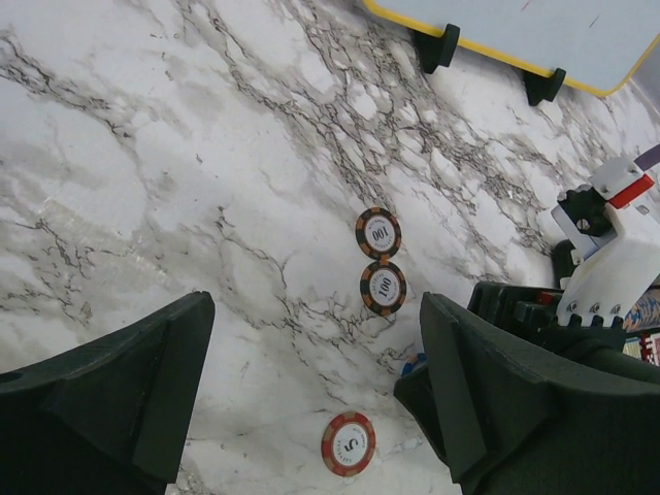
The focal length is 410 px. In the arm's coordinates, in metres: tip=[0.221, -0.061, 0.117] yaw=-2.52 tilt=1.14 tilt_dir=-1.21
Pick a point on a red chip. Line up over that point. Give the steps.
Red chip: pixel (349, 437)
Where the gripper would land: (233, 315)
Offset right in the image ≈ 0.080 m
Offset up in the image ≈ -0.078 m
Image right, in the arm's axes = (cos(yaw), sin(yaw)) = (cos(-2.52), sin(-2.52)) = (-0.813, -0.582)
Image up, in the arm's axes = (-sin(yaw), cos(yaw)) = (0.582, -0.813)
Move = offset right × image right + offset up × image up = 0.080 × (-0.813, -0.582) + (-0.078) × (0.582, -0.813) = (-0.110, 0.017) m
New position = tip + move = (0.221, -0.061) + (-0.110, 0.017) = (0.111, -0.044) m
Distance to move = √((-0.110)² + 0.017²) = 0.111 m
Already lined up (within 0.02 m)? 0.111 ≥ 0.02, so no
